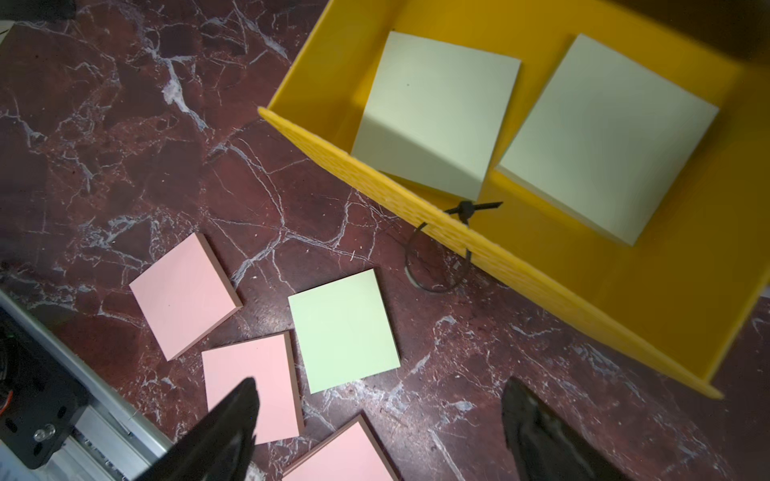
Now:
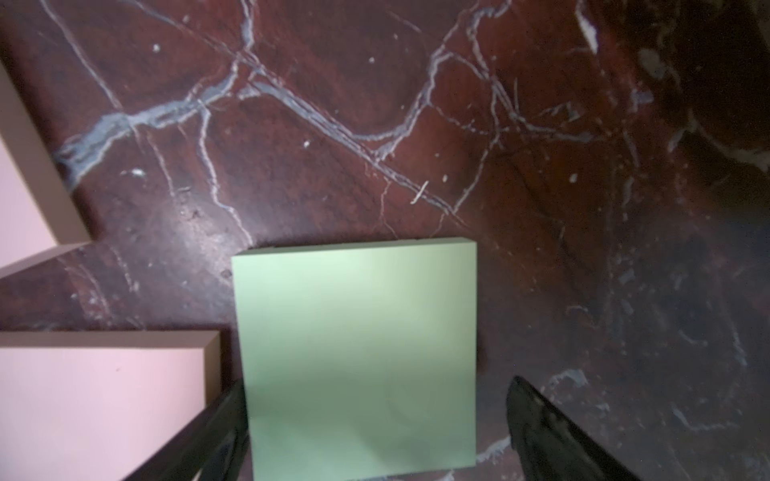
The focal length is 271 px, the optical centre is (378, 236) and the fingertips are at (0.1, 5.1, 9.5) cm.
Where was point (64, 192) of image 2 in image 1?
[233, 289]
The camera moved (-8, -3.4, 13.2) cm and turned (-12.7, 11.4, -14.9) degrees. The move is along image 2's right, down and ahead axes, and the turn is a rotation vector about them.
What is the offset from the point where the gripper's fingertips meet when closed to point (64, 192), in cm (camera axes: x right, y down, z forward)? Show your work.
Same point in image 1: (233, 289)
Lens distortion: small
Without the rotation = (233, 289) rotated by (12.7, -11.4, 14.9) degrees = (153, 180)
Disparity in x = 153 - 64 = 89 px
Pixels from centre = 153 - 378 = -225 px
Depth = (focal length * move right - pixels from centre * move ahead) / disparity = (271 * (-8) - (-225) * 13.2) / 89 = (-2168 - (-2970)) / 89 = 802 / 89 = 9.0 cm
Right of the camera = (x - centre x) * depth / focal length = (64 - 378) * 9.0 / 271 = -10.4 cm
Down from the camera = (y - centre y) * depth / focal length = (192 - 236) * 9.0 / 271 = -1.5 cm
Offset = (right, down, depth) - fingertips = (-10.4, -1.5, 9.0) - (0.1, 5.1, 9.5) = (-10.5, -6.6, -0.5) cm
Between the fingers? no
